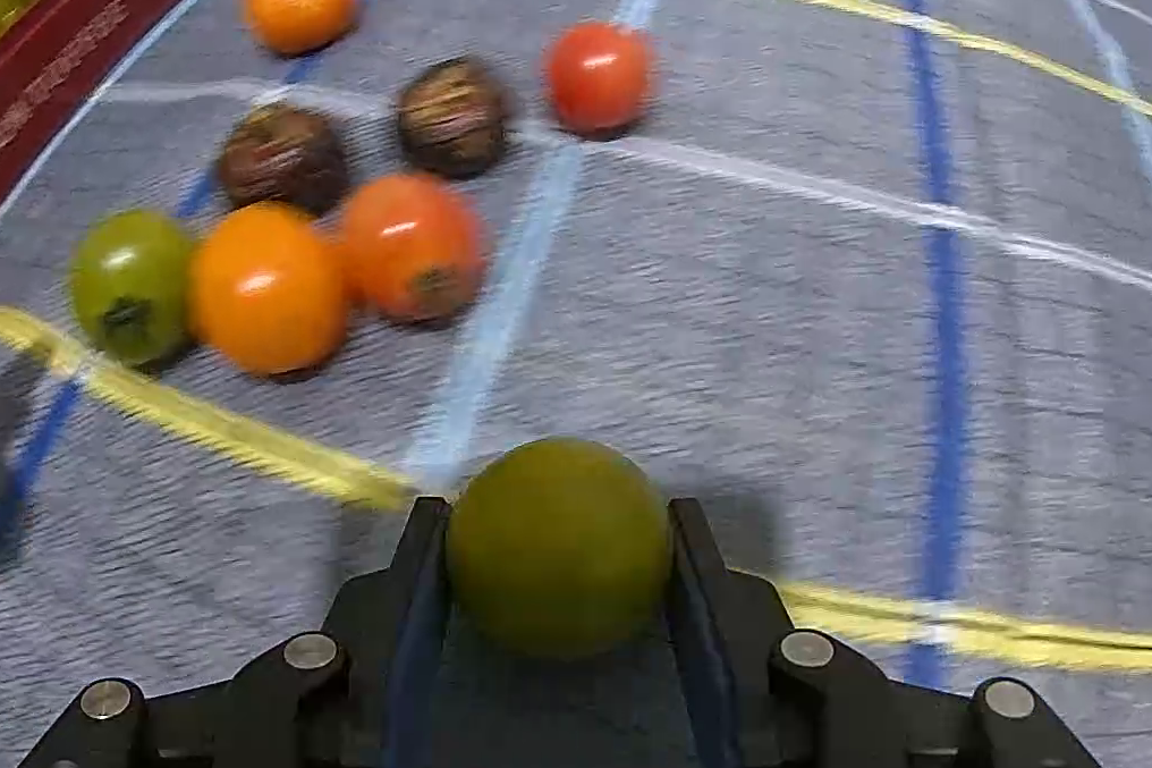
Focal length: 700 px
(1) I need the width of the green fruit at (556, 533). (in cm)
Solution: approximately 3.3 cm
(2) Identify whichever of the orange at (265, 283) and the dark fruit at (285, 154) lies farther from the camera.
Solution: the dark fruit
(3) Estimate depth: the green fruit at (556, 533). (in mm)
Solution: approximately 95 mm
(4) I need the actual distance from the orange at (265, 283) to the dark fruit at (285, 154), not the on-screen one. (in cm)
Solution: approximately 4.7 cm
